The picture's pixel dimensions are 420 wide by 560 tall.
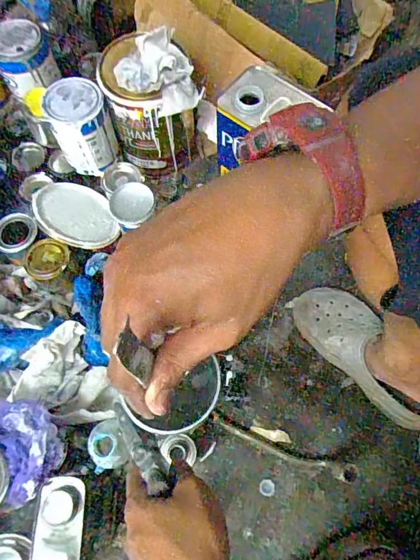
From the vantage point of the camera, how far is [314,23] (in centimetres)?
90.4

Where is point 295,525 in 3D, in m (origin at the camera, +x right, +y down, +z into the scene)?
(0.134, 0.382, 0.641)

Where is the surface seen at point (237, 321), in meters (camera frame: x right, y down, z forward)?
(0.014, 0.021, 0.206)

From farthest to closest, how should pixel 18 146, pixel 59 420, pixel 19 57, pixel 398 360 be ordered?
pixel 18 146
pixel 19 57
pixel 59 420
pixel 398 360

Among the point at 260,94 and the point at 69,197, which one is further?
the point at 69,197

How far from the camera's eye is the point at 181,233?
0.663 feet

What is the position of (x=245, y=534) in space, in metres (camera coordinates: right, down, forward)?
(0.055, 0.394, 0.636)

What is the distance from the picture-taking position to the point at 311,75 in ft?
2.379

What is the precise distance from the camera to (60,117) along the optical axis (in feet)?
2.215

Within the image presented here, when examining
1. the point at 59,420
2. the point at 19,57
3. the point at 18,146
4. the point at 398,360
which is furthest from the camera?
the point at 18,146

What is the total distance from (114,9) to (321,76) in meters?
0.434

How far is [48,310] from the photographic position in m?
0.688

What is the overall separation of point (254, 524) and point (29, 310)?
0.490m

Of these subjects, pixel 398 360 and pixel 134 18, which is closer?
pixel 398 360

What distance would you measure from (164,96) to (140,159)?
169mm

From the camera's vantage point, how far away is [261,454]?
67.6cm

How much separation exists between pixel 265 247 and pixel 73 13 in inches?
32.97

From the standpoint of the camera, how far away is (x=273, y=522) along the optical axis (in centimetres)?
64.5

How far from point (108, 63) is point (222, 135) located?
0.731 feet

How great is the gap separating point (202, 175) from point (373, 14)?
1.577ft

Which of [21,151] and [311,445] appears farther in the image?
[21,151]

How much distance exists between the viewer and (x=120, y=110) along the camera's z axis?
27.62 inches

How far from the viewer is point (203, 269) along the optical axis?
19.4 cm
